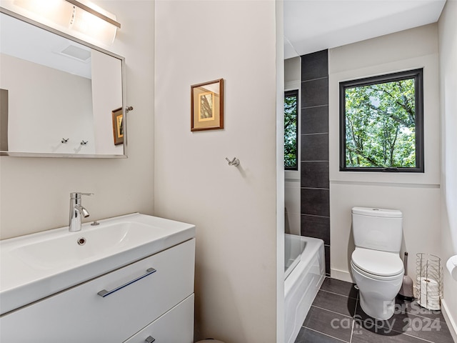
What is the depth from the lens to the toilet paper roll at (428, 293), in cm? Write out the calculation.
Opposite edges: (428, 277), (428, 309)
Real span across the view: about 27.1 cm
Span in the image = 309 - 277 = 32 px
Focal length: about 240 px
Distance = focal length * real span / span in the image = 240 * 27.1 / 32 = 203.2 cm
